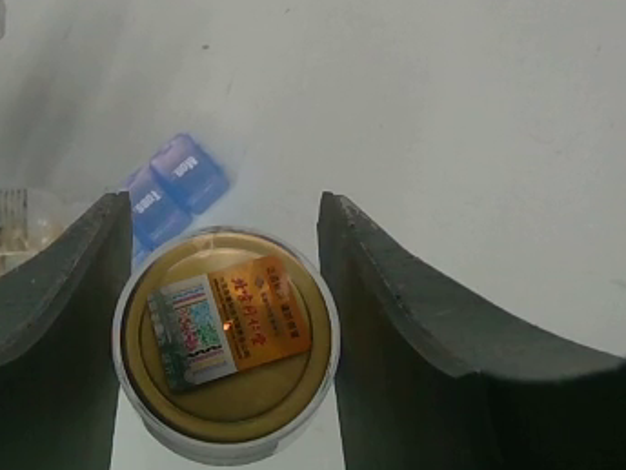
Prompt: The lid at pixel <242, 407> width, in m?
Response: 0.034

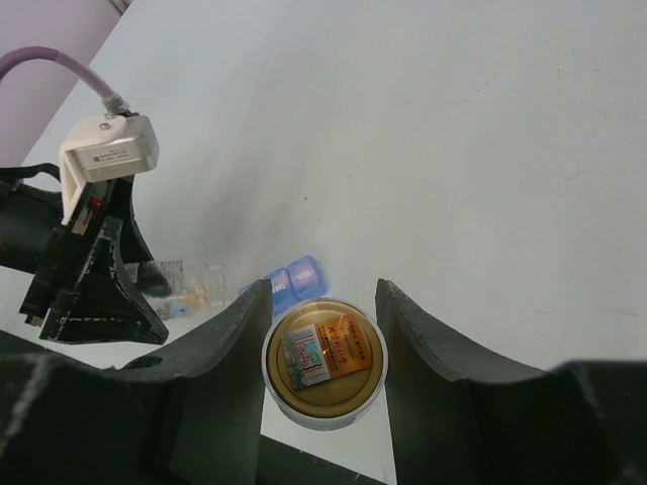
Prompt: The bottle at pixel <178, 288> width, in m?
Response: 0.044

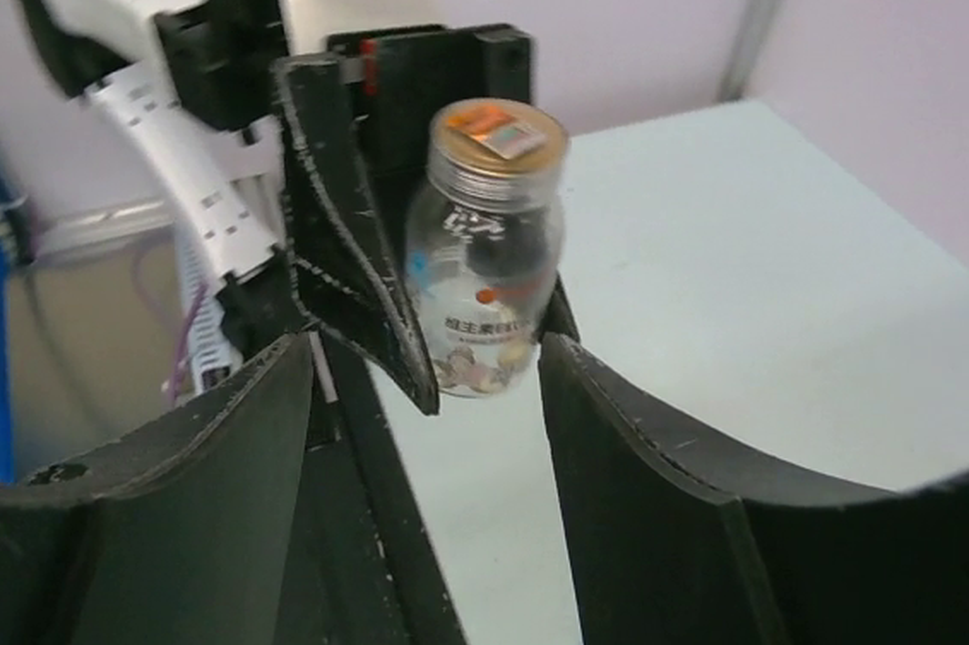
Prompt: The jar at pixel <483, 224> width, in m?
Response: 0.048

